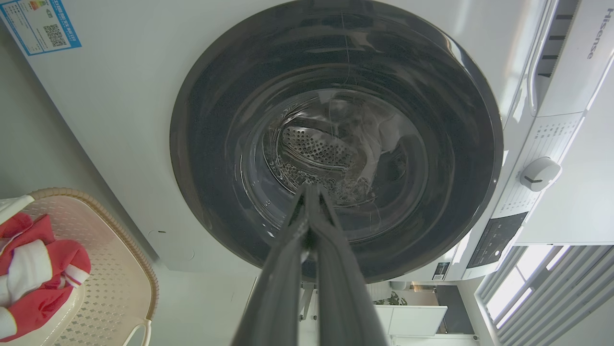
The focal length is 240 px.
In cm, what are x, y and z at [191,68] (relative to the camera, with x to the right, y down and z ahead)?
(-15.6, -15.5, 31.0)

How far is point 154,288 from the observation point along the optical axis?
42.3 cm

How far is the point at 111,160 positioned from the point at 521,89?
25.86 inches

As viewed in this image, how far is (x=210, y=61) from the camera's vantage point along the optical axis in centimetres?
29.5

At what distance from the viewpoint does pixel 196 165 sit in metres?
0.387

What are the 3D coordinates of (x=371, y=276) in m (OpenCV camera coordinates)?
(0.129, 0.186, 0.473)

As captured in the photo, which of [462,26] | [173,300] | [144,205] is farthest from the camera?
[173,300]

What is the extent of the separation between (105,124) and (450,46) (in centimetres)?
52.3

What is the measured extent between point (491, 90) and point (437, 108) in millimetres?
63

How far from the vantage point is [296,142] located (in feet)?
1.358

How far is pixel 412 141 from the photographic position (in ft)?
1.188

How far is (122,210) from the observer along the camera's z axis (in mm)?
505

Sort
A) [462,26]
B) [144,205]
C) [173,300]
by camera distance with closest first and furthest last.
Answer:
[462,26], [144,205], [173,300]

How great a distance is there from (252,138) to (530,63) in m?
0.372

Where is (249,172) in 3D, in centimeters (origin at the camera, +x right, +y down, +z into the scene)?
(-10.2, -2.1, 41.2)

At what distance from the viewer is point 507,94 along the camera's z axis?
281mm

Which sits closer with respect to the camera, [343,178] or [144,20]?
[144,20]

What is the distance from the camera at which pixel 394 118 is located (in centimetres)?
34.9

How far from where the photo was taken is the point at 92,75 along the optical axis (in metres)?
0.337

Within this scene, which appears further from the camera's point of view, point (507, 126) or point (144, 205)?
point (144, 205)

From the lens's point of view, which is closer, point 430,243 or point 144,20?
point 144,20

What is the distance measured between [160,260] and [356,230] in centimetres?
54.3

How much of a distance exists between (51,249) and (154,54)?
0.303 metres
